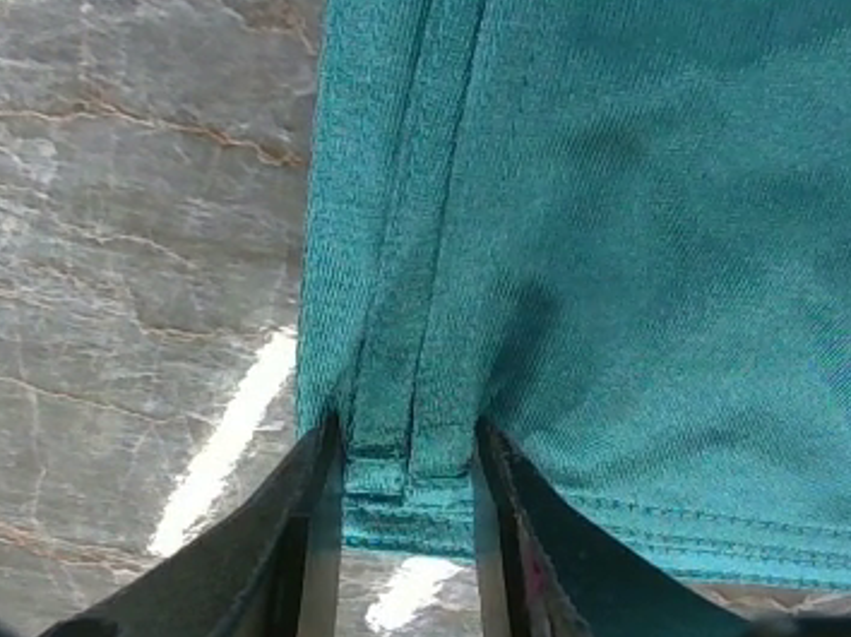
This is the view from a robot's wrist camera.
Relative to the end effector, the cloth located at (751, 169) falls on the right.
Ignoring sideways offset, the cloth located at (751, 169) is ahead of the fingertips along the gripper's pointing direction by 0.013 m.
